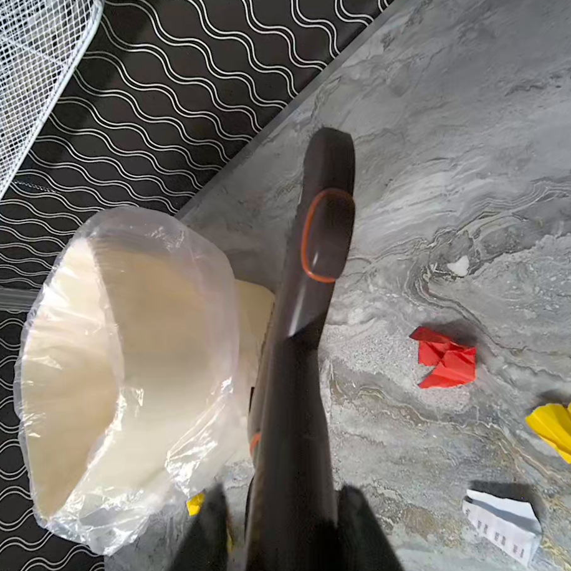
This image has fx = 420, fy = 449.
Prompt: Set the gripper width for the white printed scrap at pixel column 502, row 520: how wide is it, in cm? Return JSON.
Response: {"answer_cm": 4.2}

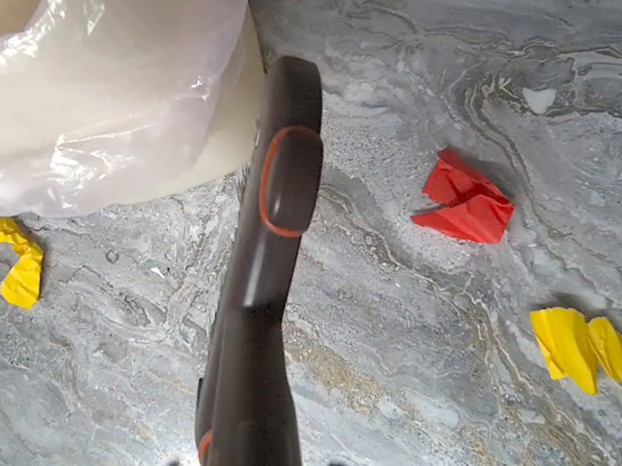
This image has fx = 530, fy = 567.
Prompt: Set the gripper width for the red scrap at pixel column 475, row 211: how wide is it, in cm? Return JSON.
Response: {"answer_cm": 6.1}

